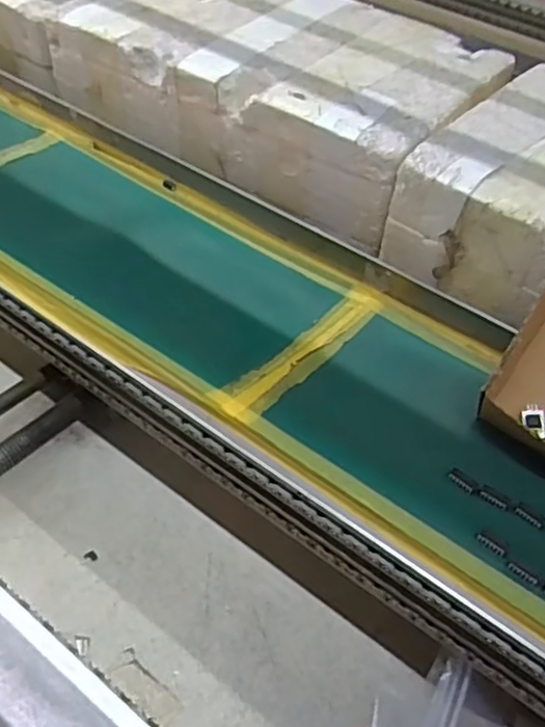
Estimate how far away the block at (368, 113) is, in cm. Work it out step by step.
Endpoints: (410, 20), (302, 220)
Physical size ≈ 25.1 cm
Size in the image = √((410 - 302)² + (220 - 20)²) = 227 px
Focal length ≈ 680 px
Depth = focal length × physical size / size in the image = 680 × 25.1 / 227 = 75.2 cm
